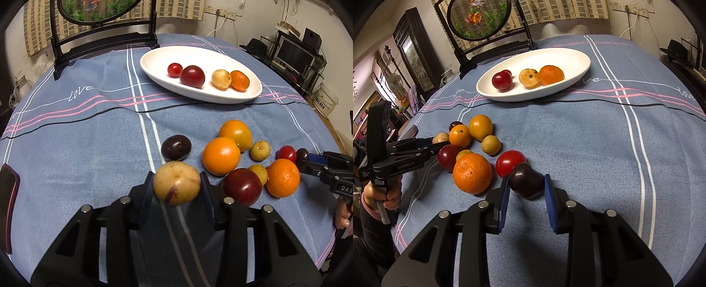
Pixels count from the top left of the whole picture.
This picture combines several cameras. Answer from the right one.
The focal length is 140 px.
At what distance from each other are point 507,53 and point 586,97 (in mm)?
520

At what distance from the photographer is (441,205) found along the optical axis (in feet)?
0.472

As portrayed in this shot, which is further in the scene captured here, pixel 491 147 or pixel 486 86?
pixel 486 86

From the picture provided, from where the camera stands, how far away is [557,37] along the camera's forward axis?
1.623 feet

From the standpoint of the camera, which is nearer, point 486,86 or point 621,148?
point 621,148

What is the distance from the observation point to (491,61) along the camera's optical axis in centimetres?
52.5

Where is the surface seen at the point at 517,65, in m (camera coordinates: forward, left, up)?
(0.339, 0.028, 0.224)

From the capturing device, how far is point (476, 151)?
0.190m

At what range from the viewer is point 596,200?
10.3 centimetres

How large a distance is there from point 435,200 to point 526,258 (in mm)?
149

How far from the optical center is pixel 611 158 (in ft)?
0.394

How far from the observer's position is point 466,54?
485 mm

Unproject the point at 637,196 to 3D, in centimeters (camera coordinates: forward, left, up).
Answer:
(8.7, -9.9, -4.8)

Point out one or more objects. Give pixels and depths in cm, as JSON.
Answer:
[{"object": "dark plum", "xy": [526, 184], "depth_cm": 10.5}]

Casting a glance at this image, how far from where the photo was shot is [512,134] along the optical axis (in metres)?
0.185

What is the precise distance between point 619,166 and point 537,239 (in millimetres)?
105

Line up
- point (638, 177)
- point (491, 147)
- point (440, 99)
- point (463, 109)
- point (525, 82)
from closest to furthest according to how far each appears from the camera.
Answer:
point (638, 177), point (491, 147), point (525, 82), point (463, 109), point (440, 99)

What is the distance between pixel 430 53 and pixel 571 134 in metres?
1.807
